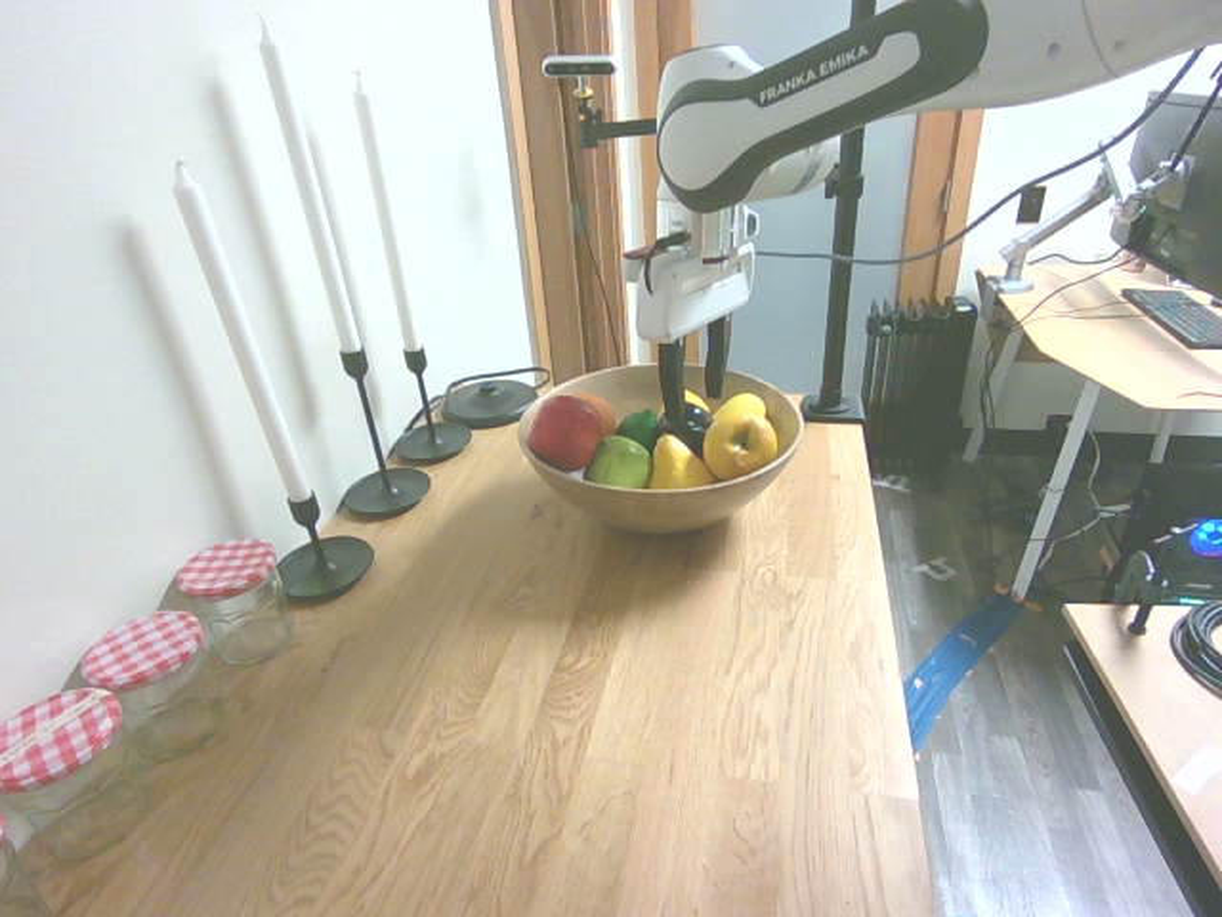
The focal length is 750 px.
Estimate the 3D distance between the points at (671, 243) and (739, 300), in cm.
15.4
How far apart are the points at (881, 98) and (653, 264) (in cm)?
25.0
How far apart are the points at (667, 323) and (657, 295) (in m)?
0.03
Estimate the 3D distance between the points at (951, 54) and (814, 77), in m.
0.09
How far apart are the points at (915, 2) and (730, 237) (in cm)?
27.8
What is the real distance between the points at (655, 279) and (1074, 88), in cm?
34.4
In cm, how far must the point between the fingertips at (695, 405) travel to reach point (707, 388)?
4.1
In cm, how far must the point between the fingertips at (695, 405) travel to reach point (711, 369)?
5.0
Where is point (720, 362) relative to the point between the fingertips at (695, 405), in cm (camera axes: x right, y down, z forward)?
2.9, -5.0, 0.8
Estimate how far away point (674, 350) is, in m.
0.76
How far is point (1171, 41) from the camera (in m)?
0.44
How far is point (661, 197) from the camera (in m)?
0.73
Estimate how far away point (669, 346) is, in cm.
75.8
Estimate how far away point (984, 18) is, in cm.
46.5
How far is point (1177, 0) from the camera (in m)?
0.42
